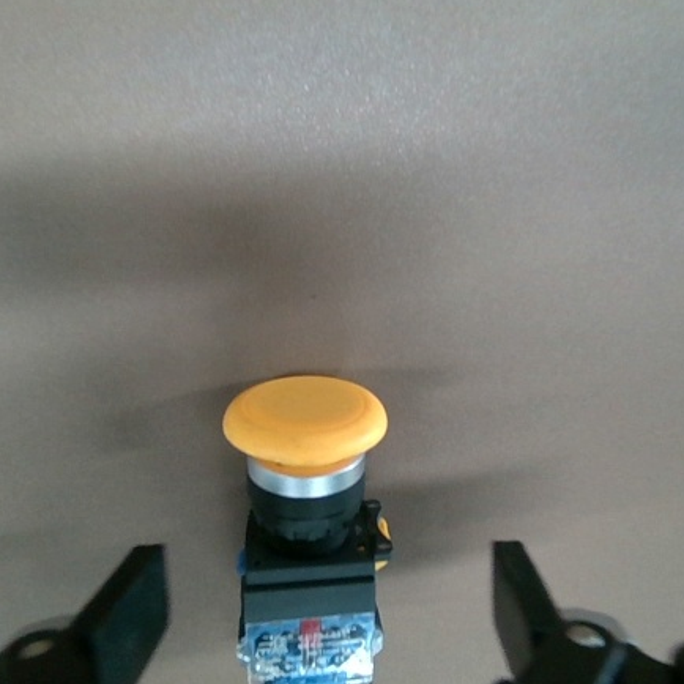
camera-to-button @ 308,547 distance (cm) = 14.4
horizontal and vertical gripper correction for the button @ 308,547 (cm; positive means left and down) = (+0.4, -1.2)
